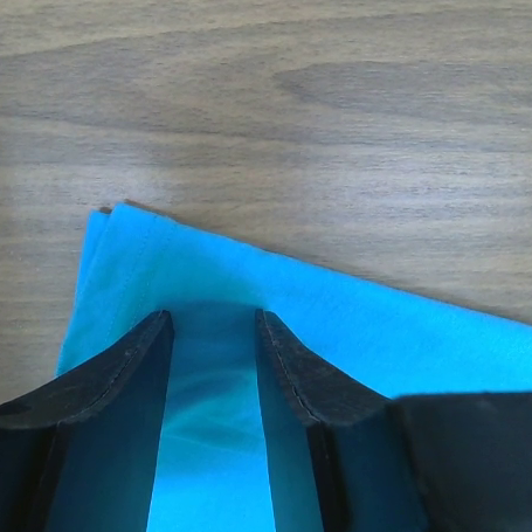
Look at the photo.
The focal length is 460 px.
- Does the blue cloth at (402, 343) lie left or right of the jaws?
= right
